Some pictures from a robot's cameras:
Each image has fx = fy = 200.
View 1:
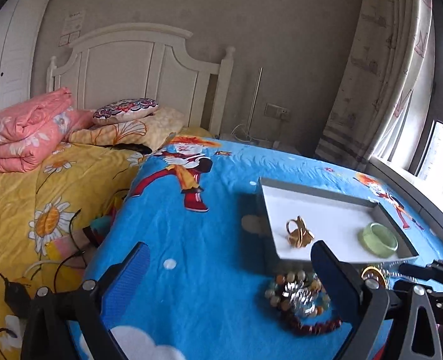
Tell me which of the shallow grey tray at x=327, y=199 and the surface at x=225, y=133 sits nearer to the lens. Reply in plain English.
Between the shallow grey tray at x=327, y=199 and the surface at x=225, y=133, the one that comes first in depth is the shallow grey tray at x=327, y=199.
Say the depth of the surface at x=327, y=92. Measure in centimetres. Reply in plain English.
The camera is separated from the surface at x=327, y=92 by 109.9 centimeters.
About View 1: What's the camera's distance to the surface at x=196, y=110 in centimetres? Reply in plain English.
The distance from the camera to the surface at x=196, y=110 is 118.1 centimeters.
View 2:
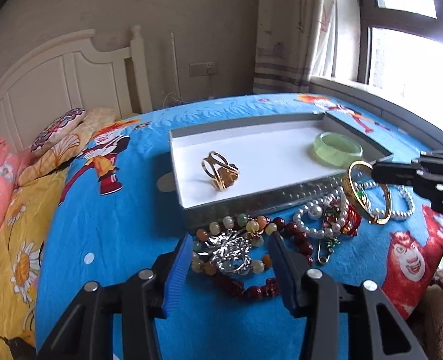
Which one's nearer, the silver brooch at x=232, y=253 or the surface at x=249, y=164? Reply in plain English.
Of the silver brooch at x=232, y=253 and the surface at x=249, y=164, nearest the camera position is the silver brooch at x=232, y=253.
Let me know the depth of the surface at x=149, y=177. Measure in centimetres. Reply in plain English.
The camera is separated from the surface at x=149, y=177 by 23.8 centimeters.
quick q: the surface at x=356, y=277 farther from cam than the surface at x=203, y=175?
no
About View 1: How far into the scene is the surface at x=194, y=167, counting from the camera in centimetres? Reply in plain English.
In camera coordinates, the surface at x=194, y=167 has a depth of 38.1 centimeters.
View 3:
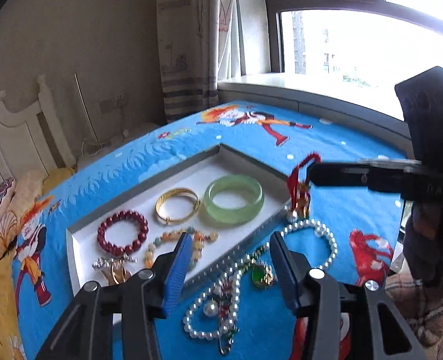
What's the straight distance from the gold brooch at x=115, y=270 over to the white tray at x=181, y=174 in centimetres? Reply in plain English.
As the crow flies, the gold brooch at x=115, y=270 to the white tray at x=181, y=174 is 18.3 centimeters.
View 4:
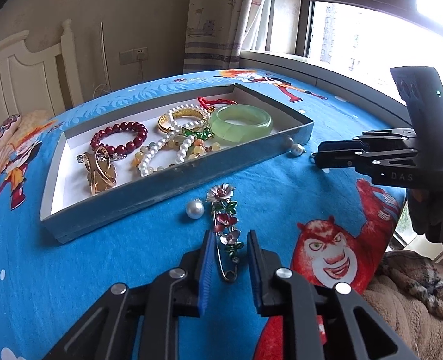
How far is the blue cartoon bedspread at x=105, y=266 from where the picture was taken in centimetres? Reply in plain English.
The camera sees the blue cartoon bedspread at x=105, y=266 at a depth of 11.0 centimeters.
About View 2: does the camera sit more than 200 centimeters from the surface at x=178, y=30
no
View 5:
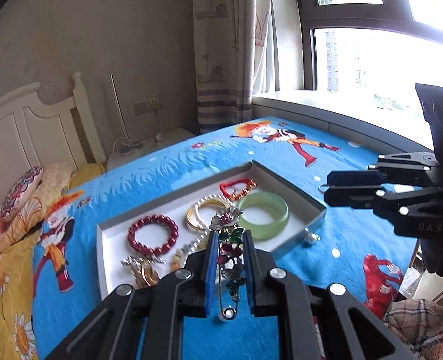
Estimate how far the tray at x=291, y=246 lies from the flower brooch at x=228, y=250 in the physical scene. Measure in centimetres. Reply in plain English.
Taking depth into account, the flower brooch at x=228, y=250 and the tray at x=291, y=246 are 12.6 centimeters apart.
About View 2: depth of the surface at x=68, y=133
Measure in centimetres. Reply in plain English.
Along the camera's viewing axis, the surface at x=68, y=133 is 69.3 centimeters out.
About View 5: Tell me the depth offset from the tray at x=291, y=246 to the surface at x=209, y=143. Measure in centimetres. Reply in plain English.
The range offset of the surface at x=209, y=143 beyond the tray at x=291, y=246 is 31.9 centimeters.
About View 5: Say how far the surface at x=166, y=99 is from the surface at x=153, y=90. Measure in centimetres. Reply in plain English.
The 3D distance between the surface at x=166, y=99 and the surface at x=153, y=90 comes to 10.9 centimeters.
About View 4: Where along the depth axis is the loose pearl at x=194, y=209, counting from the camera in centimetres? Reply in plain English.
The distance between the camera and the loose pearl at x=194, y=209 comes out to 13.9 centimeters.
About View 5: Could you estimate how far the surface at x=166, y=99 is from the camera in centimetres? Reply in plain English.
The surface at x=166, y=99 appears at a camera distance of 113.3 centimeters.
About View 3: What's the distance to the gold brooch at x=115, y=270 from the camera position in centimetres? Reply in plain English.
The gold brooch at x=115, y=270 has a depth from the camera of 17.0 centimeters.
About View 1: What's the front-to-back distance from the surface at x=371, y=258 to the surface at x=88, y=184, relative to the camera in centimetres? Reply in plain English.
The camera's distance to the surface at x=88, y=184 is greater than its distance to the surface at x=371, y=258 by 29.8 centimeters.
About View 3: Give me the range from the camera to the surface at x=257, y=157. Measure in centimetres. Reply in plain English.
The camera is separated from the surface at x=257, y=157 by 34.7 centimeters.
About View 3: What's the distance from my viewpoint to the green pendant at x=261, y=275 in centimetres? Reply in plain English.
The green pendant at x=261, y=275 sits 17.1 centimeters from the camera.
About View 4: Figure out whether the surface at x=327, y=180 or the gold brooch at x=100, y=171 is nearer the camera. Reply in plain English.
Of the gold brooch at x=100, y=171 and the surface at x=327, y=180, nearest the camera position is the gold brooch at x=100, y=171.
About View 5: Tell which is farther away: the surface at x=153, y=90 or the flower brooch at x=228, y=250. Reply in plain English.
Between the flower brooch at x=228, y=250 and the surface at x=153, y=90, the one that lies farther from the camera is the surface at x=153, y=90.
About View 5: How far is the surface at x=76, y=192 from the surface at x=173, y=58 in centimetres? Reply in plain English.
The direct distance between the surface at x=76, y=192 and the surface at x=173, y=58 works out to 100.8 centimeters.
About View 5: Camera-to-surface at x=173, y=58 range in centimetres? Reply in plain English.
The surface at x=173, y=58 appears at a camera distance of 103.0 centimeters.
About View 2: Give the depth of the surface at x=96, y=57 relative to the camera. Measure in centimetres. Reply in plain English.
The z-distance from the camera to the surface at x=96, y=57 is 79.7 centimeters.
